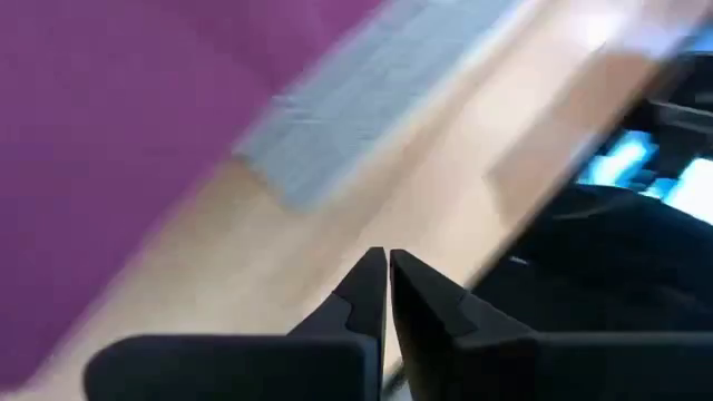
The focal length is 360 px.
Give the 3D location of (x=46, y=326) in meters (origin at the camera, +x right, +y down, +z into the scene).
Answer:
(-0.079, 0.031, 0.091)

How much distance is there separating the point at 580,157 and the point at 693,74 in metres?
0.070

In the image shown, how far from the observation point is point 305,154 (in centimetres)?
10.8

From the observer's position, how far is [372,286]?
3.03 inches

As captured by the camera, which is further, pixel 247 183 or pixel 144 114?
pixel 247 183

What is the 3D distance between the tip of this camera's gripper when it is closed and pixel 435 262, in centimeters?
6.1

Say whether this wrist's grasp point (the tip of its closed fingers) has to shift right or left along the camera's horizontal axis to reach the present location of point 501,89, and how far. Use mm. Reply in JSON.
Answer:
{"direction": "right", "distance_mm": 46}

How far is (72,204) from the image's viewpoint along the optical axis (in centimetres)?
8.3

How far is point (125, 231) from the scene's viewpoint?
91mm

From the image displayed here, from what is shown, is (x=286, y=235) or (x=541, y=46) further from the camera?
(x=541, y=46)

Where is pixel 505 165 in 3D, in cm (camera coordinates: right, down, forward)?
(6.6, -1.7, 16.2)

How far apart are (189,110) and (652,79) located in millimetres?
236

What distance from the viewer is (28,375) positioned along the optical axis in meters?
0.093

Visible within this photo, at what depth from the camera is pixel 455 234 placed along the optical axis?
6.45 inches

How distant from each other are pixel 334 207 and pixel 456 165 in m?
0.055

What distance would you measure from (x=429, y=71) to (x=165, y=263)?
0.327ft

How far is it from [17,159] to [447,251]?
0.148m

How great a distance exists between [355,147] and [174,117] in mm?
53

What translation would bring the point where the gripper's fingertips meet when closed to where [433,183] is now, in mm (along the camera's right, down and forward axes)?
(19, -27, 33)

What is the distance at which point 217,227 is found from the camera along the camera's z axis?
0.338ft

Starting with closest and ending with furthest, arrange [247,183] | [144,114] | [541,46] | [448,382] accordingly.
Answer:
[448,382] → [144,114] → [247,183] → [541,46]

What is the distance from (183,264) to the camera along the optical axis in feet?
0.336

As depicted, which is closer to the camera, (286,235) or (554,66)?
(286,235)

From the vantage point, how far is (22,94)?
7.1cm

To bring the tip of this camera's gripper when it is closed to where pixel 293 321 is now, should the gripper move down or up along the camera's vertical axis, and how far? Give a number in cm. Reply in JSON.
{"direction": "down", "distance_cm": 2.5}

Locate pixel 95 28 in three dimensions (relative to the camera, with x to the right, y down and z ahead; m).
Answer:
(-0.053, -0.035, 0.072)

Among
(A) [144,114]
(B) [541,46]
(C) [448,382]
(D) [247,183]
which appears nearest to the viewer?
(C) [448,382]
